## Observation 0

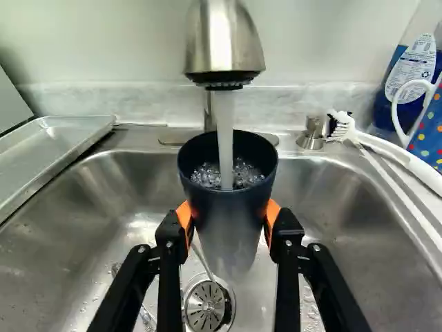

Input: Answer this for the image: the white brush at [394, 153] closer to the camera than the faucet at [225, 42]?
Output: No
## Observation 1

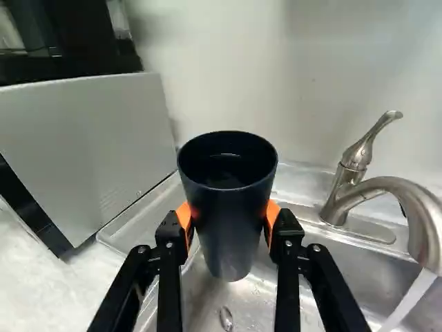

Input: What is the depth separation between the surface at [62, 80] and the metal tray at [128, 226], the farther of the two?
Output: Approximately 15.0 cm
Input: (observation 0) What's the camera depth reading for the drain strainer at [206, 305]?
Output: Approximately 32.4 cm
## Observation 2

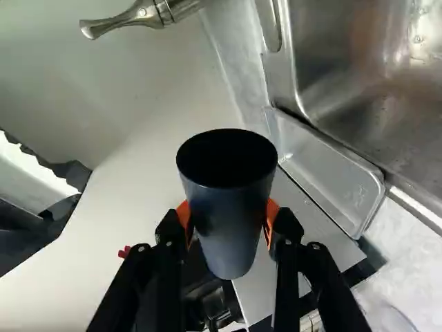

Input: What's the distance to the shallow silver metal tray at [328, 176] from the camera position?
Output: Approximately 38.4 cm
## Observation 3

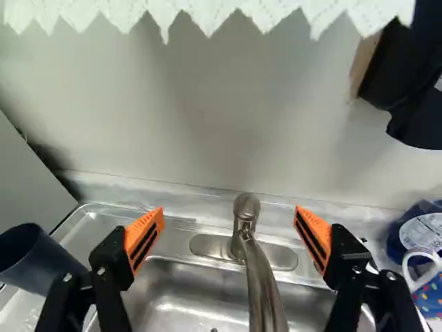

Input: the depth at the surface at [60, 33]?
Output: Approximately 25.6 cm
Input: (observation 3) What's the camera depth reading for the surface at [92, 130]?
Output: Approximately 37.7 cm
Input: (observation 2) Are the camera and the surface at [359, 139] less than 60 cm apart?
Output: Yes
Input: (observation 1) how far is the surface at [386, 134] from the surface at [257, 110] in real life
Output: Approximately 30.1 cm
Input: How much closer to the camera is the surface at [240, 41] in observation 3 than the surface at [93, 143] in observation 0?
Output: 11.4 cm
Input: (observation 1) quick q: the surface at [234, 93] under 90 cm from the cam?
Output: Yes
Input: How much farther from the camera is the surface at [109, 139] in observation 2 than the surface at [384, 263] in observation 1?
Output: 7.6 cm
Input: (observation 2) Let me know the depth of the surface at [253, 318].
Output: Approximately 33.9 cm
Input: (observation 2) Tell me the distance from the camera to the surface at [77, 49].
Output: Approximately 30.4 cm
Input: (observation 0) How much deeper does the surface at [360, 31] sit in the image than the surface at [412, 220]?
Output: Approximately 9.6 cm
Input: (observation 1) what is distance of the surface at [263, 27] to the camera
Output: Approximately 35.8 cm
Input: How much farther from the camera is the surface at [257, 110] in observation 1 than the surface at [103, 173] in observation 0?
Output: 10.2 cm
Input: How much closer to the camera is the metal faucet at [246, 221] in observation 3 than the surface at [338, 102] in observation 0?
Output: 7.3 cm
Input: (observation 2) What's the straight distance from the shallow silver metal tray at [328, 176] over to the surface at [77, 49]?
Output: Approximately 58.2 cm
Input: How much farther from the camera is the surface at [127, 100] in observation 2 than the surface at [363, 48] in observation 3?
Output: 17.0 cm
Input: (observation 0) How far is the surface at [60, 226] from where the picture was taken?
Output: Approximately 28.5 cm
